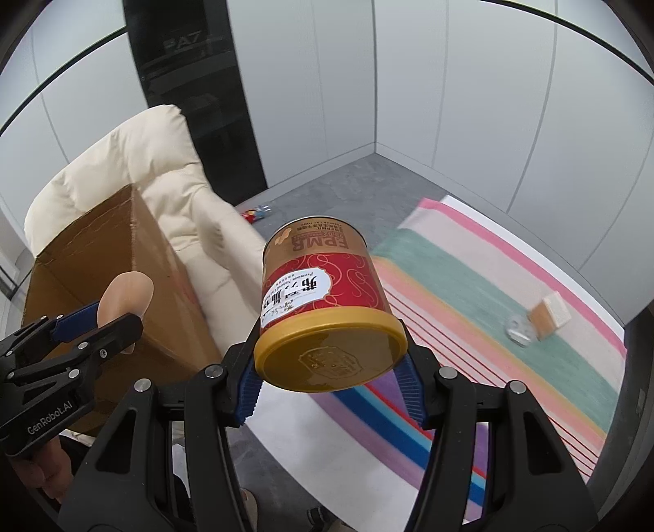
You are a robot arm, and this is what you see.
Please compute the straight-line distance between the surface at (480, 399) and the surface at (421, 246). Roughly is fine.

About 14 inches

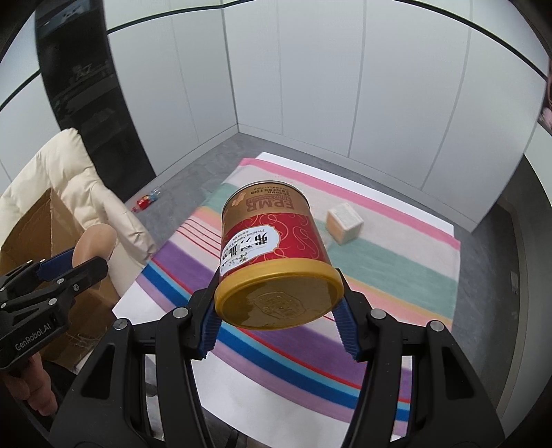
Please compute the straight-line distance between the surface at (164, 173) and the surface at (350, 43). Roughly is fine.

About 50 inches

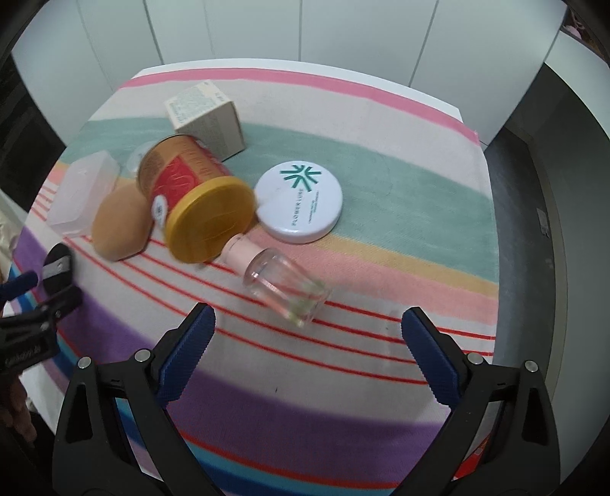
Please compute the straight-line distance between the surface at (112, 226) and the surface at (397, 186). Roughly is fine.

About 9 inches

